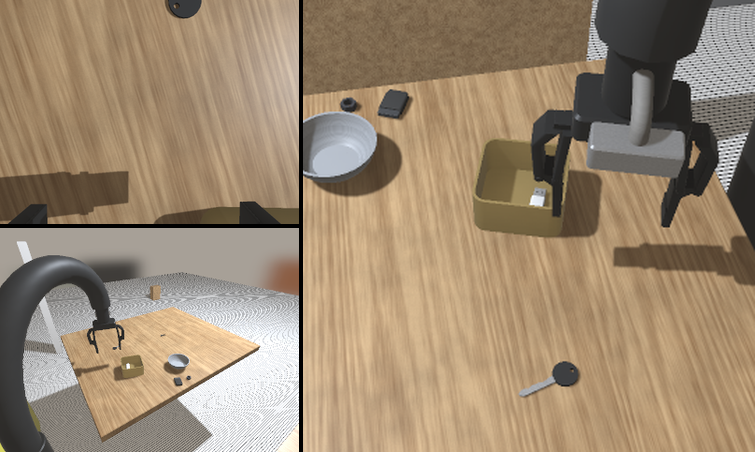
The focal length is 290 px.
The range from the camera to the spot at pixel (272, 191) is 8.5 inches.
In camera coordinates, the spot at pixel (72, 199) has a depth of 8.4 inches.
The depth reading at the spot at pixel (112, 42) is 8.1 inches.
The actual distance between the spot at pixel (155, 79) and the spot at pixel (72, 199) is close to 4.2 inches.
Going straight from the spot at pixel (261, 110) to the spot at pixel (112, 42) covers 4.6 inches.
